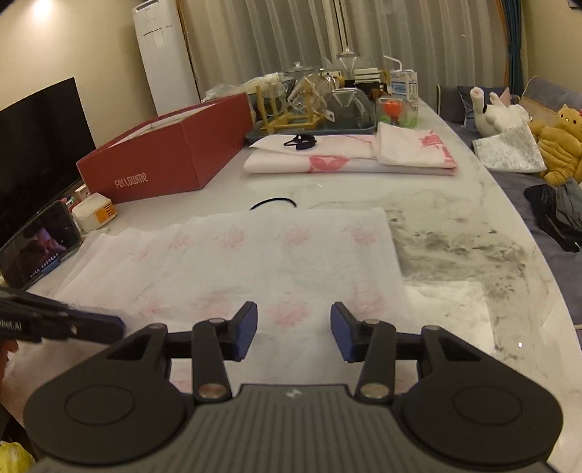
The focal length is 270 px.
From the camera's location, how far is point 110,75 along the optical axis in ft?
4.886

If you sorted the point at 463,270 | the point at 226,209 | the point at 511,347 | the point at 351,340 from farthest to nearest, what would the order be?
1. the point at 226,209
2. the point at 463,270
3. the point at 511,347
4. the point at 351,340

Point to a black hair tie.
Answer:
(272, 203)

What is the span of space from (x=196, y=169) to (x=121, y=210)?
0.530 feet

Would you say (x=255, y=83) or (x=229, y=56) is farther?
(x=229, y=56)

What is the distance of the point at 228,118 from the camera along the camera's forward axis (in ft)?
1.467

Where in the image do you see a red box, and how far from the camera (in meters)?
[163,163], 0.361 meters

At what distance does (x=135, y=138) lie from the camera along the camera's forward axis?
341mm

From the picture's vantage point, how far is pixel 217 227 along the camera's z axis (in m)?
0.273

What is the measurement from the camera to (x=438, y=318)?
0.495ft

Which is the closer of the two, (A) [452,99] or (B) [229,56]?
(A) [452,99]

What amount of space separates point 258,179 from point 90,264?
25.0cm

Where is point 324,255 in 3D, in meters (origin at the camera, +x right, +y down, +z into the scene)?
(0.026, 0.015, 0.214)

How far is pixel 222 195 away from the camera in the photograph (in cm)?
35.0

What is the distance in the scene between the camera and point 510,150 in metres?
0.915

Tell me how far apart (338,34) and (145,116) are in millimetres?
1685

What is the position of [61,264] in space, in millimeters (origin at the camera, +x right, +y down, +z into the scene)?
(-341, 36, 299)

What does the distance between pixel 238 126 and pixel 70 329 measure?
44.8cm

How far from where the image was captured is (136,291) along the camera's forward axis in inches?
8.52
